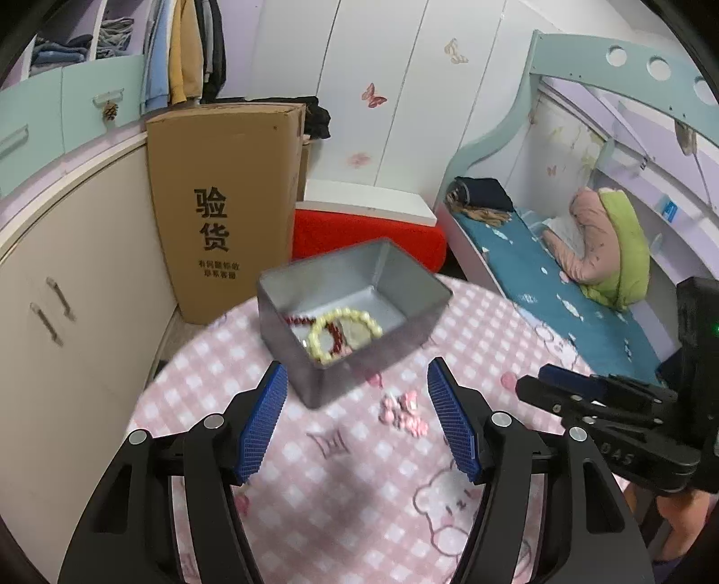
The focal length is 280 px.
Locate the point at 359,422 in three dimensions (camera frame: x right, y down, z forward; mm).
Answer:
(4, 99, 208)

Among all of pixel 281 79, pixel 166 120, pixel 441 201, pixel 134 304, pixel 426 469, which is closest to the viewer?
pixel 426 469

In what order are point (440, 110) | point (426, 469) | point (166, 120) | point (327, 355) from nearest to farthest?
point (426, 469) < point (327, 355) < point (166, 120) < point (440, 110)

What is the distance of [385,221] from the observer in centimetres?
124.5

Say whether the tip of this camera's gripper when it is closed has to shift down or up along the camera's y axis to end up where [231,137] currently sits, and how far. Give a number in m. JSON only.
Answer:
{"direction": "up", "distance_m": 0.454}

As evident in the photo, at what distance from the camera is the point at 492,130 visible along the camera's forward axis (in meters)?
1.218

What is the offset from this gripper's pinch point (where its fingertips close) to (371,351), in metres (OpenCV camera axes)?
(0.012, 0.002, 0.064)

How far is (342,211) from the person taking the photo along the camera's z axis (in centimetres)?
122.2

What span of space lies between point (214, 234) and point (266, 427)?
33.55 inches

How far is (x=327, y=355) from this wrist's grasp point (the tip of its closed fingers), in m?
0.114

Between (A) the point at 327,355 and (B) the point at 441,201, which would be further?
(B) the point at 441,201

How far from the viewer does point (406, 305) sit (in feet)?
0.965

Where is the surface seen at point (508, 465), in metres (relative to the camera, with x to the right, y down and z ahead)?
(0.039, 0.043, 0.054)

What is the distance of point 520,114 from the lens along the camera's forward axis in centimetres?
111.2

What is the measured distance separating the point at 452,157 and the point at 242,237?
3.985 ft

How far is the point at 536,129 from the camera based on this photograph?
46.32 inches

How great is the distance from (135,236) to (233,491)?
828mm

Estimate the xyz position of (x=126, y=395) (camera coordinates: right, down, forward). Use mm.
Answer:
(-722, 304, 620)

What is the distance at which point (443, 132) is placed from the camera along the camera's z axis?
49.17 inches

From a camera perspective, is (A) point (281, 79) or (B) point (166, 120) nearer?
(B) point (166, 120)

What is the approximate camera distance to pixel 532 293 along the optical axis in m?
0.939

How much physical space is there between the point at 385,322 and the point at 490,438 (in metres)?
0.225

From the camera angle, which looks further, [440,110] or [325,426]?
[440,110]

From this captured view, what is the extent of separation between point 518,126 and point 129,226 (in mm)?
1877

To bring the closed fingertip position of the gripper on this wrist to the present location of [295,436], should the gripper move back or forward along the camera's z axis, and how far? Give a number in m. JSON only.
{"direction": "forward", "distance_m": 0.060}

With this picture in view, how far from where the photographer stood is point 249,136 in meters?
0.588
